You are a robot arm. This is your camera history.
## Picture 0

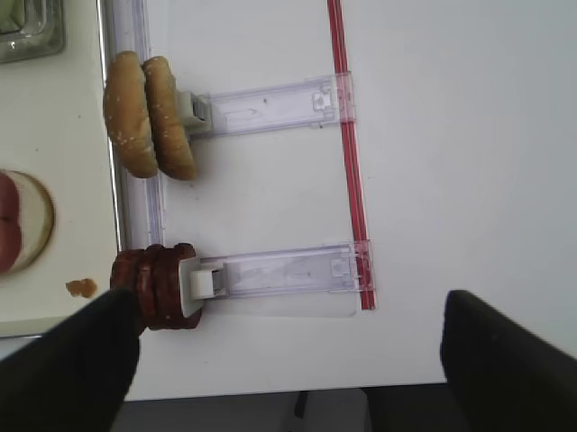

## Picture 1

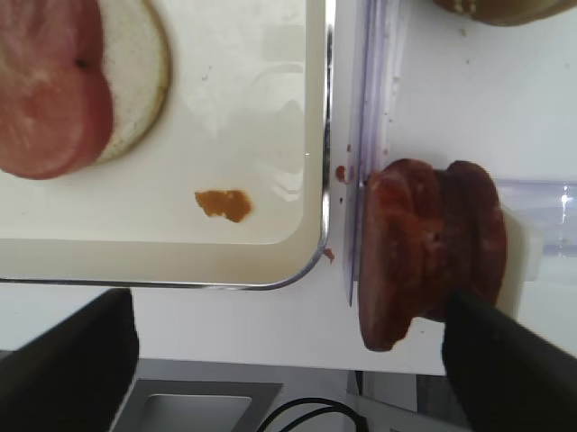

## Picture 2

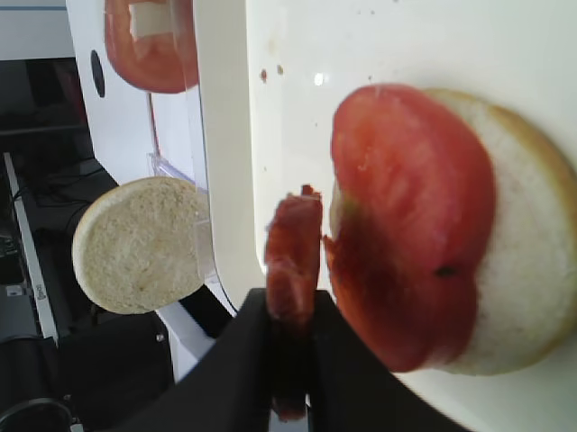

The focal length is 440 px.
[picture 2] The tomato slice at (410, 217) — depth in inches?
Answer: 4.7 inches
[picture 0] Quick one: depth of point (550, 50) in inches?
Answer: 13.0 inches
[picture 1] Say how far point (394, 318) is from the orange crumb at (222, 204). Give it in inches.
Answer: 3.9 inches
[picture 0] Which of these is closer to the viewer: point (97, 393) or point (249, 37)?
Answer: Point (97, 393)
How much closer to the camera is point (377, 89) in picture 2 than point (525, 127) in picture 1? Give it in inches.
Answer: 2.5 inches
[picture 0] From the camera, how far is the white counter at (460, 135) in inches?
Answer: 13.2 inches
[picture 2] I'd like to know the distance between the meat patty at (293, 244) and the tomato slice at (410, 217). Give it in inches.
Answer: 1.5 inches
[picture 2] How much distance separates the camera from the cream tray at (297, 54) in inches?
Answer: 7.4 inches
